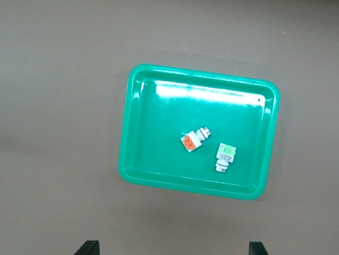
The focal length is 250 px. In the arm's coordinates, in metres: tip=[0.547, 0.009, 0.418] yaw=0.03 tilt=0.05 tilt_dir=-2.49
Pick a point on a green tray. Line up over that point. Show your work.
Green tray: pixel (132, 148)
Where the gripper would land: (194, 156)
Error right in the image ≈ -0.140 m
Error up in the image ≈ 0.021 m
Image right, in the arm's axes = (cos(yaw), sin(yaw)) = (cos(0.03), sin(0.03)) = (1.000, 0.030)
Image up, in the arm's axes = (-sin(yaw), cos(yaw)) = (-0.030, 1.000)
Move = error right * image right + error up * image up = -0.140 * (1.000, 0.030) + 0.021 * (-0.030, 1.000) = (-0.141, 0.017) m
New position = tip + move = (0.547, 0.009) + (-0.141, 0.017) = (0.406, 0.026) m
Distance to move = sqrt((-0.141)^2 + 0.017^2) = 0.142 m
Lined up to begin with (within 0.02 m)? 0.142 >= 0.02, so no
